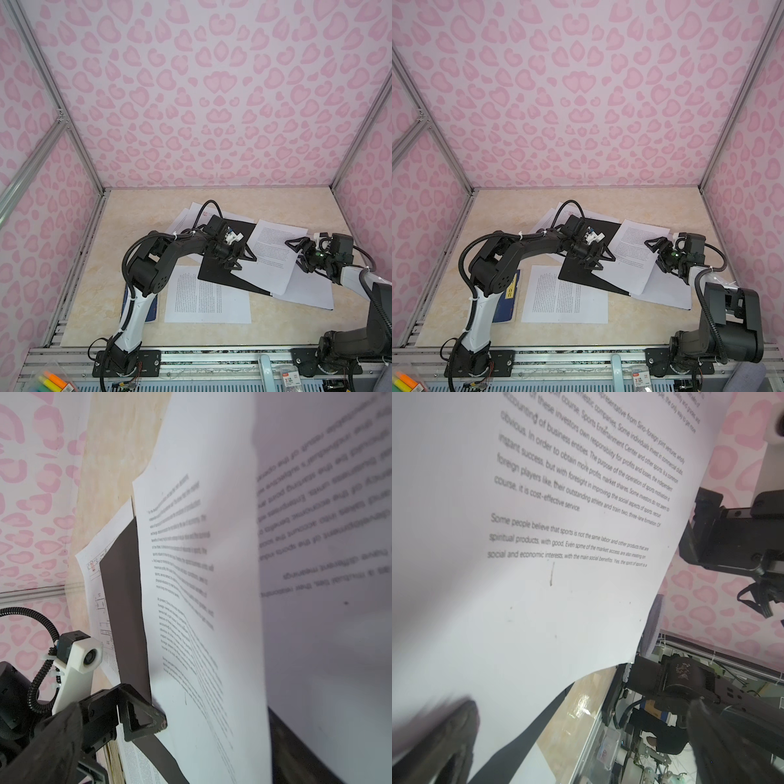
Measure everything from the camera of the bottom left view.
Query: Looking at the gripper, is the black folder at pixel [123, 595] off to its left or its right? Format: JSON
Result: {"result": "left"}
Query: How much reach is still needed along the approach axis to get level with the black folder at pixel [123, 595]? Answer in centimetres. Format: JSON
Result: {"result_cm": 22.4}
